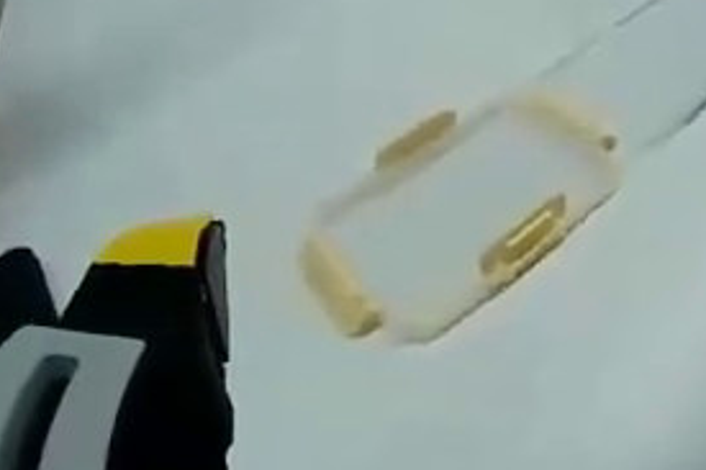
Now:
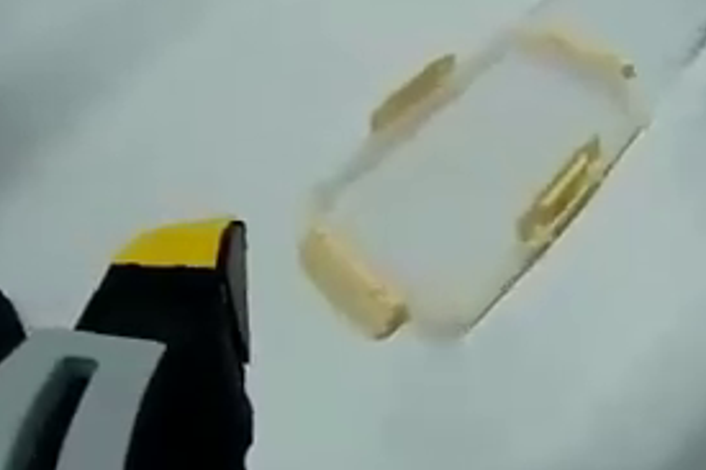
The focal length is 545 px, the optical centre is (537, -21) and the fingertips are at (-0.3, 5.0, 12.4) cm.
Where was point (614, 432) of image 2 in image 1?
[565, 454]
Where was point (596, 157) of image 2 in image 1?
[562, 213]
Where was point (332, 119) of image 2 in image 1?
[340, 152]
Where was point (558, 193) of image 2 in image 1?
[521, 238]
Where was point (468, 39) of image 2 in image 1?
[471, 98]
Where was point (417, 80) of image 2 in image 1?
[421, 129]
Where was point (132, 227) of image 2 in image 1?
[123, 221]
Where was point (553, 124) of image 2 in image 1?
[532, 181]
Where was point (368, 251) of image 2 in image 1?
[354, 264]
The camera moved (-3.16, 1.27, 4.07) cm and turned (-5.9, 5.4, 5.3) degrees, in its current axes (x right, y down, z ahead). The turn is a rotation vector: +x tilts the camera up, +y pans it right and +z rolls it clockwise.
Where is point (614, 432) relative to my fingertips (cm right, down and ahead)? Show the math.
Match in image 1: (565, 454)
Lens distortion: too large to triangulate
Estimated depth ≈ 15.7 cm
Right of the camera ≈ 3.1 cm
Down from the camera ≈ 17.8 cm
Offset = (right, down, depth) - fingertips = (3.1, 17.8, 15.7) - (-0.3, 5.0, 12.4) = (3.4, 12.8, 3.3) cm
Would closing now pinch that exact spot? no
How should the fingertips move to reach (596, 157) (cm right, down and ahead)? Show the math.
Match in image 1: (562, 213)
Lens distortion: large, but it has little effect on this depth
With the camera's turn undone = (562, 213) rotated by (5.9, -5.4, -5.3) degrees = (529, 148)
Parallax in x = 529 - 596 = -67 px
Pixels from centre = 529 - 537 = -8 px
Depth = (focal length · move right - pixels from centre · move ahead) / parallax = (545 · (-3.16) - (-8) · 4.07) / (-67) = (-1722.2 - (-32.56)) / (-67) = -1689.64 / (-67) = 25.2 cm
Right of the camera ≈ 2.9 cm
Down from the camera ≈ 8.6 cm
Offset = (right, down, depth) - fingertips = (2.9, 8.6, 25.2) - (-0.3, 5.0, 12.4) = (3.2, 3.6, 12.8) cm
Would closing now pinch that exact spot? no
